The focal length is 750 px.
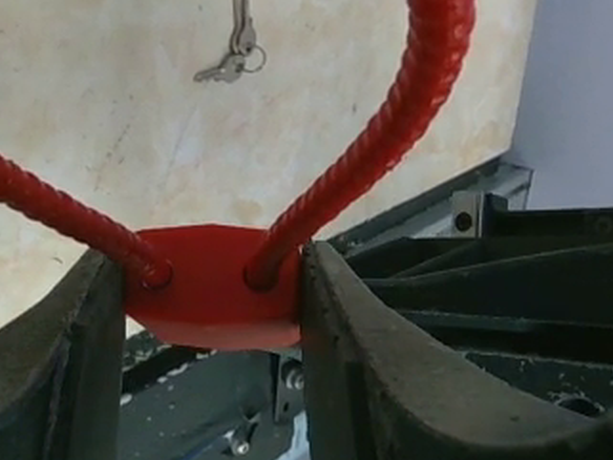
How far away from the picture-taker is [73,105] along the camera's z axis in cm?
28.9

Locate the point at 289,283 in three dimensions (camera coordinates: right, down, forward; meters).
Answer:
(-0.004, 0.010, 0.140)

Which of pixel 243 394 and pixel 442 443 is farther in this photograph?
pixel 243 394

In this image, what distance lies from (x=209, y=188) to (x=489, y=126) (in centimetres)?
35.8

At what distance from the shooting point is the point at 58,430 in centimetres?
7.8

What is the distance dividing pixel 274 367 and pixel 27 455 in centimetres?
40.9

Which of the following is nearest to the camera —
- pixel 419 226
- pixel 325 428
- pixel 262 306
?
pixel 325 428

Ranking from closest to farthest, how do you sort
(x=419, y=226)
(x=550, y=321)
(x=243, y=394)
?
(x=550, y=321)
(x=243, y=394)
(x=419, y=226)

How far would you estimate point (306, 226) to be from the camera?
4.56 inches

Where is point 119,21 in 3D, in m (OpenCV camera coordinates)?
(-0.077, -0.085, 0.294)

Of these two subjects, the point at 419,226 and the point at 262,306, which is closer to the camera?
the point at 262,306

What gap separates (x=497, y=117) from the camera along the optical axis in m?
0.667

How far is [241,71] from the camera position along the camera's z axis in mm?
366

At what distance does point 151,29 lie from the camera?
12.19 inches

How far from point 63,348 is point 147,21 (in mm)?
243

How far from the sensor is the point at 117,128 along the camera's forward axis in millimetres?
312

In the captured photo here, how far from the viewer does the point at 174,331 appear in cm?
14.0

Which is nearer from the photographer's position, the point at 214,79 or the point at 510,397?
the point at 510,397

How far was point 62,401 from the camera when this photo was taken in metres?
0.080

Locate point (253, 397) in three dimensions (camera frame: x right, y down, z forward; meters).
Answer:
(-0.034, 0.102, 0.466)

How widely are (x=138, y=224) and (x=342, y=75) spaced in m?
0.168

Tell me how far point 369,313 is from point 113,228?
0.045 metres

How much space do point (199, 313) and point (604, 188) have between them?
646mm
